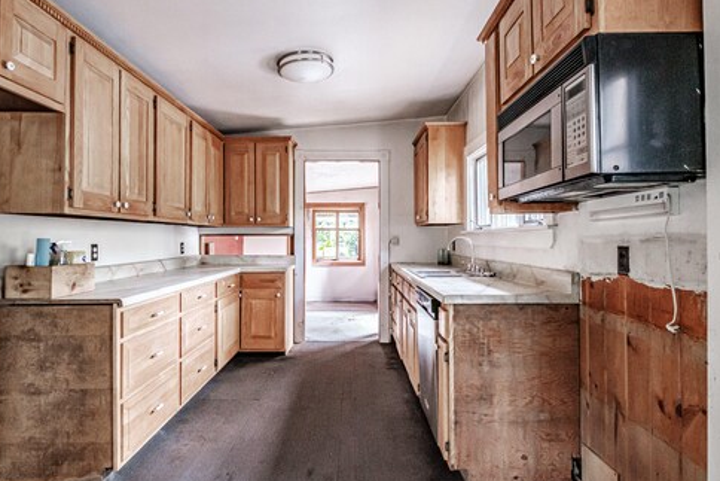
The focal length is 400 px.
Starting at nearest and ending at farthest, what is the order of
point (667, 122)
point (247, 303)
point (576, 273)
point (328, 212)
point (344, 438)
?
point (667, 122), point (576, 273), point (344, 438), point (247, 303), point (328, 212)

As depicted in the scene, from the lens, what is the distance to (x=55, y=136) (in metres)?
1.94

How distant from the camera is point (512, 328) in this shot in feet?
6.35

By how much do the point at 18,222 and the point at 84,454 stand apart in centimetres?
124

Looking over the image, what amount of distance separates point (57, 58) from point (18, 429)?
5.91ft

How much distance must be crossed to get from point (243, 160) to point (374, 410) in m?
2.90

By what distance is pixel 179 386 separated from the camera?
264 centimetres

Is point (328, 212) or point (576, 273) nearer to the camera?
point (576, 273)

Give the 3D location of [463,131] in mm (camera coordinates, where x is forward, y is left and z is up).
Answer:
(3744, -977, 1030)

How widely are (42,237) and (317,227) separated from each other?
587 cm

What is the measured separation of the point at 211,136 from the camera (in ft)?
13.0

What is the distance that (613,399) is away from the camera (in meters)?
1.67

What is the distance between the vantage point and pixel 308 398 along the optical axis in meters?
2.99

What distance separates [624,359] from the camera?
1.59 meters

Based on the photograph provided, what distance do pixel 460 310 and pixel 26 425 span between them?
2.18m

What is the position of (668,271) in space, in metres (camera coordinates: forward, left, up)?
(1.34, -1.04, -0.10)

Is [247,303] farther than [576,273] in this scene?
Yes

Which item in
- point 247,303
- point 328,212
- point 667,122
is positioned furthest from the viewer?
point 328,212

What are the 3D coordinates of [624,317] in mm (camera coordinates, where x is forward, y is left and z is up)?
(1591, -1050, -307)

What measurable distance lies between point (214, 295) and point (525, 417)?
8.16 ft

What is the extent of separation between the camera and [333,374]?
3513mm

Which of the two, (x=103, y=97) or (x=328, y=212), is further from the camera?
(x=328, y=212)

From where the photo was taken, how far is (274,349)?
4.02 meters
